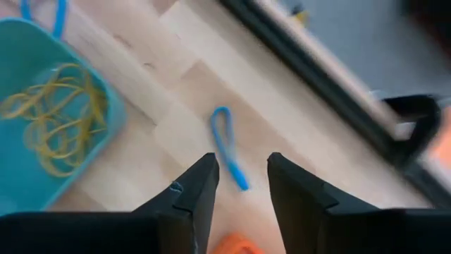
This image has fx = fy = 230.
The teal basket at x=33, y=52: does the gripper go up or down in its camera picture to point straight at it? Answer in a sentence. That's a move up.
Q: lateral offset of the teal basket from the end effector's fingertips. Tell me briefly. 16.1 cm to the left, approximately.
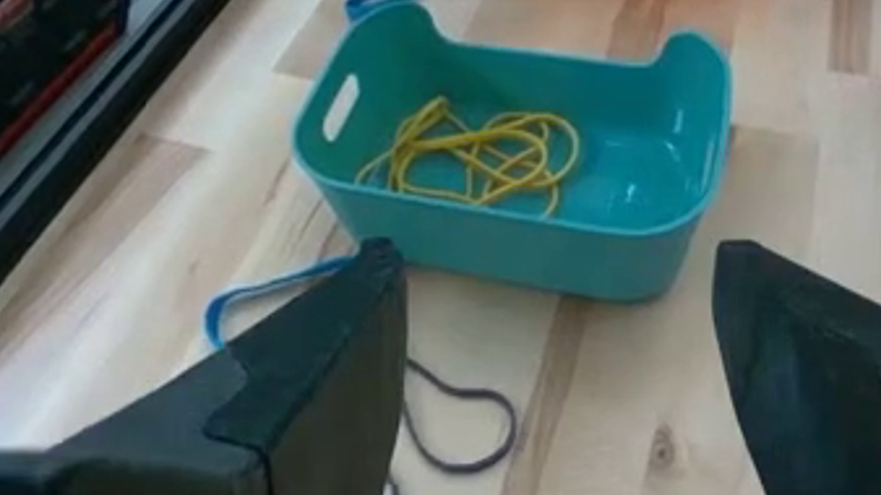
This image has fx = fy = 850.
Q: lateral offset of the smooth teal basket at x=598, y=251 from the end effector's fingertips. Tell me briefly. 2.6 cm to the right, approximately.
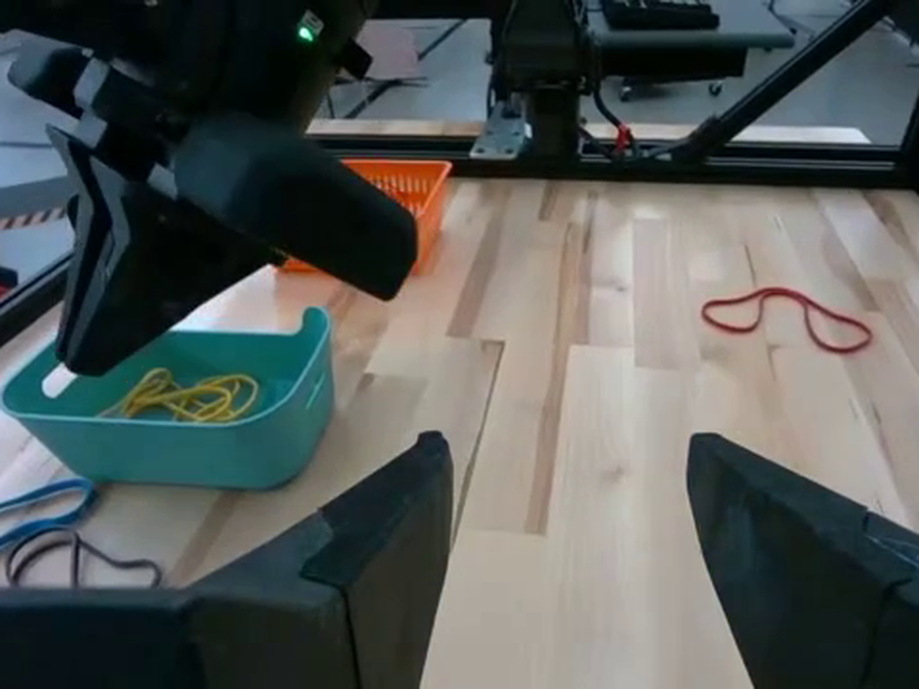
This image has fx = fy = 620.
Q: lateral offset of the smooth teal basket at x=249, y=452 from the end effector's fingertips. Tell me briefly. 14.1 cm to the left, approximately.
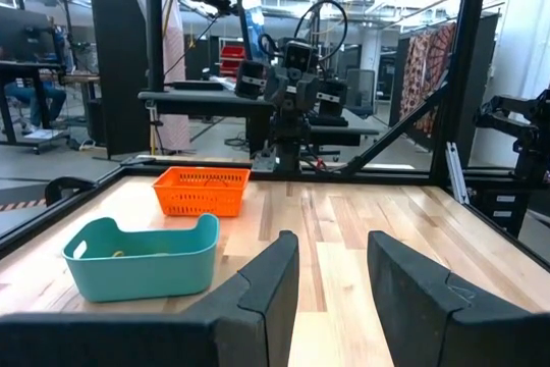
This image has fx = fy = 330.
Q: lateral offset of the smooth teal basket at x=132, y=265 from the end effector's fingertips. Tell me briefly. 18.0 cm to the left, approximately.
